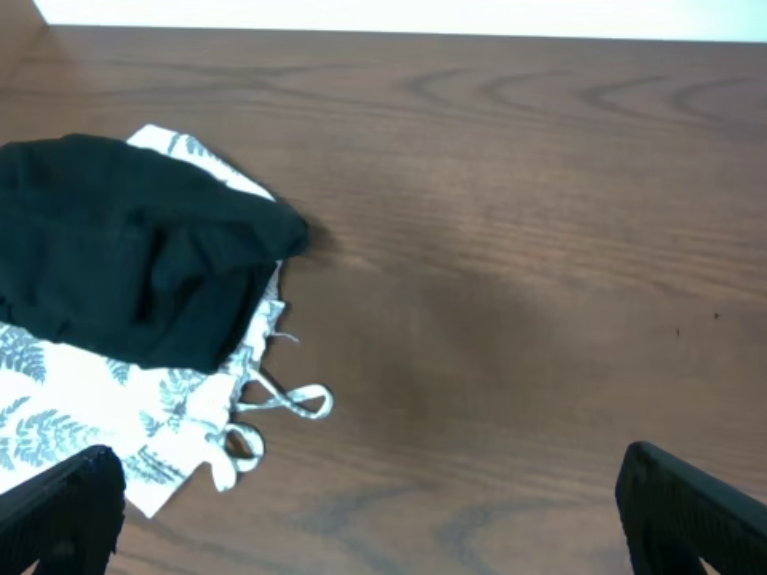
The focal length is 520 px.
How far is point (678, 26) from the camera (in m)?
0.599
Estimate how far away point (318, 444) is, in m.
0.408
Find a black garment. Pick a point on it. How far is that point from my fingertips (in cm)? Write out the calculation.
Where the fingertips would meet: pixel (355, 471), depth ≈ 9.5 cm
Black garment: pixel (117, 254), depth ≈ 33.5 cm
Ahead = object depth - fingertip depth = 33.5 - 9.5 = 24.0 cm
Right of the fingertips ≈ -15.7 cm
Down from the fingertips ≈ -5.5 cm
Total distance = √(ahead² + right² + down²) = √(24.0² + (-15.7)² + (-5.5)²) = 29.2 cm
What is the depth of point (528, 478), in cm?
38.5
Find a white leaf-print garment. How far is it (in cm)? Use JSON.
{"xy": [21, 400], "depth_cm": 36.3}
